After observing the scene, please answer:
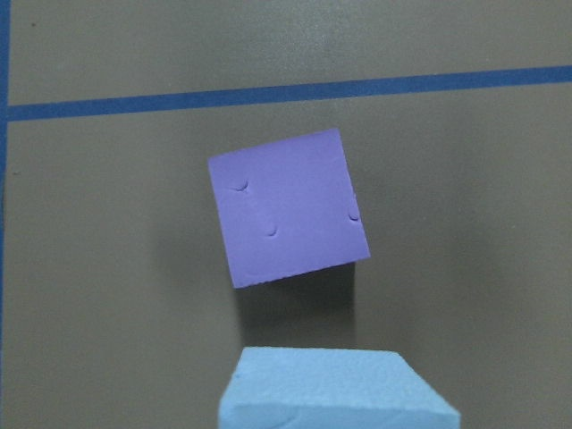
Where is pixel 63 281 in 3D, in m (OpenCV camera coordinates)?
(-0.133, 0.041, 0.246)

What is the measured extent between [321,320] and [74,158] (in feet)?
0.585

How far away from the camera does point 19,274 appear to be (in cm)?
24.8

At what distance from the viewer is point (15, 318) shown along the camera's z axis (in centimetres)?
24.6

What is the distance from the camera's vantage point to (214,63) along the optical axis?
25.4cm

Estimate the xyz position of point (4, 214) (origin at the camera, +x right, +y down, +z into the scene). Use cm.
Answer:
(-17.3, 0.1, 25.2)

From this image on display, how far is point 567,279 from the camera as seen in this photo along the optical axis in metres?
0.230

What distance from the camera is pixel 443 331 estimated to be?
0.232 metres

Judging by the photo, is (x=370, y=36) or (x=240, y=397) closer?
(x=240, y=397)

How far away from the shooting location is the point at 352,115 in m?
0.246

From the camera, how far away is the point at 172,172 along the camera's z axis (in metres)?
0.249

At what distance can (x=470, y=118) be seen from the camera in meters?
0.242

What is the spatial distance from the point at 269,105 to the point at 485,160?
13.1cm

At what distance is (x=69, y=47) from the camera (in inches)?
10.23

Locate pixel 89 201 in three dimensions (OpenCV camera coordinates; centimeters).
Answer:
(-11.9, -0.7, 25.0)

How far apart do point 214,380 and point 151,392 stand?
0.037 meters

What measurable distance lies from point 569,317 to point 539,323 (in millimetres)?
17

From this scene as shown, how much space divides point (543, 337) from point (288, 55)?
219 millimetres

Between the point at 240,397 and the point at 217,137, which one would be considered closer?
the point at 240,397

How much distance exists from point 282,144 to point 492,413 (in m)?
0.187

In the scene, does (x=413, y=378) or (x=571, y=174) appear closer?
(x=413, y=378)
